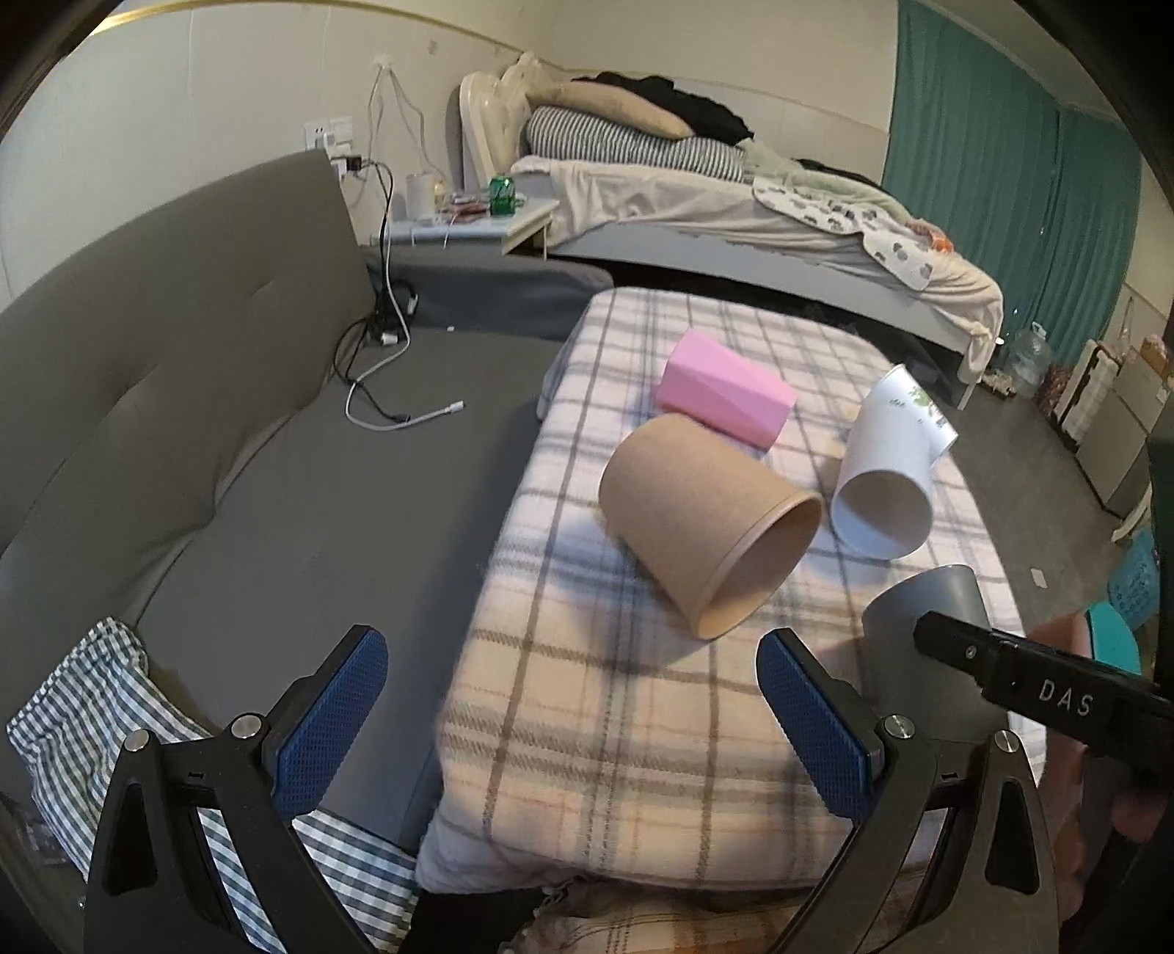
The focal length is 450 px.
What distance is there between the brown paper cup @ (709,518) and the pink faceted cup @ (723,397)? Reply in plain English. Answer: Straight-line distance, the brown paper cup @ (709,518) to the pink faceted cup @ (723,397): 158 millimetres.
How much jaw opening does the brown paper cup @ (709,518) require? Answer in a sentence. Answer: The physical width of the brown paper cup @ (709,518) comes out to 76 millimetres.
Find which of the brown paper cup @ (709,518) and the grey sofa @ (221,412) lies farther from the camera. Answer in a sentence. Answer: Seen from the camera, of the brown paper cup @ (709,518) and the grey sofa @ (221,412) the further one is the grey sofa.
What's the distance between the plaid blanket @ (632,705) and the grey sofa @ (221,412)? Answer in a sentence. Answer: In the real scene, the plaid blanket @ (632,705) and the grey sofa @ (221,412) are separated by 692 millimetres, point to point.
